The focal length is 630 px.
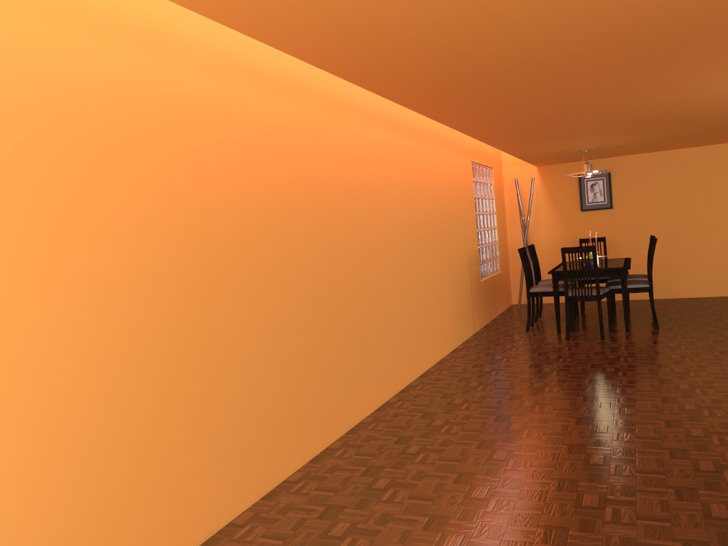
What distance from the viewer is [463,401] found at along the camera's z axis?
151 inches

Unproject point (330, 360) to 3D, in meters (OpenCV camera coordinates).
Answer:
(-0.17, 0.46, 3.31)

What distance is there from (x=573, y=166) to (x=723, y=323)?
280 centimetres

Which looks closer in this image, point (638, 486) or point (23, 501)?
point (23, 501)

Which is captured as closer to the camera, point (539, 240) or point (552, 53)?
point (552, 53)

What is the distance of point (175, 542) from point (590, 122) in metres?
3.83

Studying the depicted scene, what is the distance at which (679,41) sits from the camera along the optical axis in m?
2.52

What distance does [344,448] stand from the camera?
3175 millimetres

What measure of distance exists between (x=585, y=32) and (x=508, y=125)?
6.70ft

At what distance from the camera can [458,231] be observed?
5.84 metres

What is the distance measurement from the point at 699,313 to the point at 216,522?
5.47 metres

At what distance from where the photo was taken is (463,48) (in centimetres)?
234

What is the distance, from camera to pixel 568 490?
2448 millimetres

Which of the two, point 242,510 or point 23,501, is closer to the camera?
point 23,501

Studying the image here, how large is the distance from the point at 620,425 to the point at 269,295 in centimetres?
185

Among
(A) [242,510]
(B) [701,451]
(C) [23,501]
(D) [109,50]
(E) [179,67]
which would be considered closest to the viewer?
(C) [23,501]

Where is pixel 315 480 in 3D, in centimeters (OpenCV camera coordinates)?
(-22, 92, 279)

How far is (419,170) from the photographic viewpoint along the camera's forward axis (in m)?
4.89

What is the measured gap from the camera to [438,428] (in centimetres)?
336

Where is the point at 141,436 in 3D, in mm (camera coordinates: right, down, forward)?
(-720, 529, 2042)

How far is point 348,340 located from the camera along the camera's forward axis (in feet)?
11.6

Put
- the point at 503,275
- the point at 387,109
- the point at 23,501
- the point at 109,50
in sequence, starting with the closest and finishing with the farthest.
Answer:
1. the point at 23,501
2. the point at 109,50
3. the point at 387,109
4. the point at 503,275

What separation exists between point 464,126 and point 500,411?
186cm
